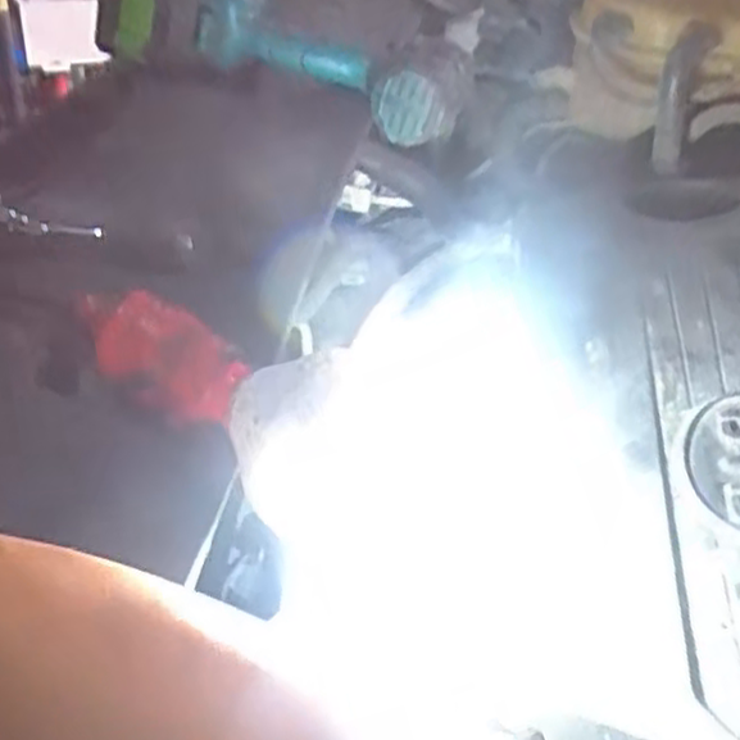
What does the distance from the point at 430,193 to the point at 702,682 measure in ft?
2.404

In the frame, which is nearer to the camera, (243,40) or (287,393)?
(287,393)

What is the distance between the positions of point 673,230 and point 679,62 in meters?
0.168

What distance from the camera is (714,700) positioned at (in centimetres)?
40.6

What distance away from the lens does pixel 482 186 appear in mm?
1070

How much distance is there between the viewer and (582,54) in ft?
2.878

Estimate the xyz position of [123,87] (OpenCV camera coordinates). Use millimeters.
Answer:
(-185, -211, 693)

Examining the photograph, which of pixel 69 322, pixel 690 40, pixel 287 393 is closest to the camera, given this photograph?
pixel 287 393

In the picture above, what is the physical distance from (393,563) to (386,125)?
1.119 feet

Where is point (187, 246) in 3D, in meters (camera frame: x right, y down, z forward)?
(-0.105, -0.071, 0.533)

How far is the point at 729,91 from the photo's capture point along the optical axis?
0.839 meters

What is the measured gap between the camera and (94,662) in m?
0.276

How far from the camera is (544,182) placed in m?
1.094

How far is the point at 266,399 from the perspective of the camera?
16.07 inches

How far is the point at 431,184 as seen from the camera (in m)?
1.035

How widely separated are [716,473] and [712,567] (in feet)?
0.228

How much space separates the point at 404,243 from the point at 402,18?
0.319 meters

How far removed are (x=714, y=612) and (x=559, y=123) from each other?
69.1 centimetres

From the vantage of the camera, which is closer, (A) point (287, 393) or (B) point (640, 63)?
(A) point (287, 393)

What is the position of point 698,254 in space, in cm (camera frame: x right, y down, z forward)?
(24.0, -8.4, 69.2)

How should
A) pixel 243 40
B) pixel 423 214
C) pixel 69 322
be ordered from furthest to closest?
pixel 423 214 → pixel 243 40 → pixel 69 322

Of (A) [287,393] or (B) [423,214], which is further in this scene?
(B) [423,214]

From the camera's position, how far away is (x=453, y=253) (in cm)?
92.6
